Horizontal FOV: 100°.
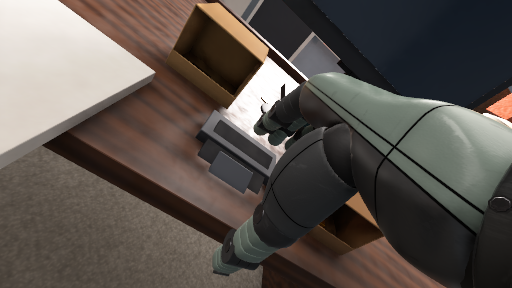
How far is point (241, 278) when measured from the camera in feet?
3.663

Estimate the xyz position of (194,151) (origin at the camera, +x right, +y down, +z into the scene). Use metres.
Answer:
(-0.109, 0.013, 0.382)

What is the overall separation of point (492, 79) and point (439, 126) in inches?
42.31

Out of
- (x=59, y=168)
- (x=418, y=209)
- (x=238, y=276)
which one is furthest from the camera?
(x=238, y=276)

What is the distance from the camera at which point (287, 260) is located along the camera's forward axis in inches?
14.21

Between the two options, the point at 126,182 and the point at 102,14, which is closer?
the point at 126,182

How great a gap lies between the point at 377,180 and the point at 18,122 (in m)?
0.313

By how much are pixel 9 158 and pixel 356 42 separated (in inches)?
34.56

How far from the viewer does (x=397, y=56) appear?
0.756 metres

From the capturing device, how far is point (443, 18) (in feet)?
2.238

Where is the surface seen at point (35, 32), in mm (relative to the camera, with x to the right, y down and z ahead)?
(-303, -153, 294)

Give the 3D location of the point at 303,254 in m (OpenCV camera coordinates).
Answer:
(0.087, 0.203, 0.393)

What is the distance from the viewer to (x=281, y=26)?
2747 millimetres

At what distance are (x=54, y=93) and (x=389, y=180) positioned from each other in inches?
13.70

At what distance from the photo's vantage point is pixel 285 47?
287.6 centimetres

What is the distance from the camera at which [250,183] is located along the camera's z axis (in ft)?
1.368

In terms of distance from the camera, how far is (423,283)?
64.9 centimetres

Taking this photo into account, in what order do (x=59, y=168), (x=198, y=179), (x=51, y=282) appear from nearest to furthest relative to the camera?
(x=198, y=179)
(x=51, y=282)
(x=59, y=168)

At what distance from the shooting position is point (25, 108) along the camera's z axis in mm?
226

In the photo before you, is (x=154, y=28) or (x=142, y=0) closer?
(x=154, y=28)

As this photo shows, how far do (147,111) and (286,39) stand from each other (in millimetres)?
2845

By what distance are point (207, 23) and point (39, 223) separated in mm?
900

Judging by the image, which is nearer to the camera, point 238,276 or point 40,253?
point 40,253
